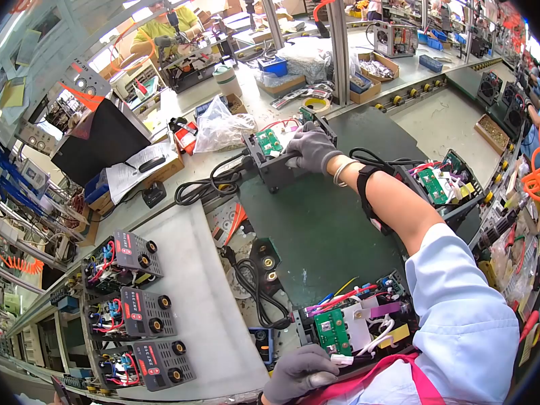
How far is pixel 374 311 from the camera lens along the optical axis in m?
0.288

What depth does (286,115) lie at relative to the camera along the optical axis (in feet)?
2.360

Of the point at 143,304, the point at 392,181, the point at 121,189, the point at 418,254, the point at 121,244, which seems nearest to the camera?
the point at 418,254

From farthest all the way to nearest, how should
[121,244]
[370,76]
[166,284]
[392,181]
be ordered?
[370,76]
[166,284]
[121,244]
[392,181]

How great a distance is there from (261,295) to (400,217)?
1.251 ft

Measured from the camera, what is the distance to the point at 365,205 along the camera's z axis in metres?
0.335

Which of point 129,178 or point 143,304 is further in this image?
point 129,178

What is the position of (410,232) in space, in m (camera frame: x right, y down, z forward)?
(0.210, 0.046, 0.254)

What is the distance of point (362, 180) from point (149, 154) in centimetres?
79.4

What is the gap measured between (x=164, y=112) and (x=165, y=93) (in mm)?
248

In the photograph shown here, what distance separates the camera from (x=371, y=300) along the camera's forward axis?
0.321 metres

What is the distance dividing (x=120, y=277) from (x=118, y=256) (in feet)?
0.345

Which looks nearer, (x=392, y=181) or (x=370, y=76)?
(x=392, y=181)

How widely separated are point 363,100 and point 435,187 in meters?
0.483

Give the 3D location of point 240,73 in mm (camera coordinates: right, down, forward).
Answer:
(-173, -787, 1086)

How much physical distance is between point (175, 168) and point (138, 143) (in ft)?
0.829

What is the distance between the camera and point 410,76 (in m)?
0.746

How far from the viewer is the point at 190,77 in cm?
114.8

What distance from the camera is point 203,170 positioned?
683 mm

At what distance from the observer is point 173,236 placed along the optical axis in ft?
1.865

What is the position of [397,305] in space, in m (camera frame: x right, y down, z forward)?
(0.236, 0.190, 0.295)

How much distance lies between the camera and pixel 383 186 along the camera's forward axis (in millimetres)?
294

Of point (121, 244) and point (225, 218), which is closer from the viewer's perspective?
point (121, 244)
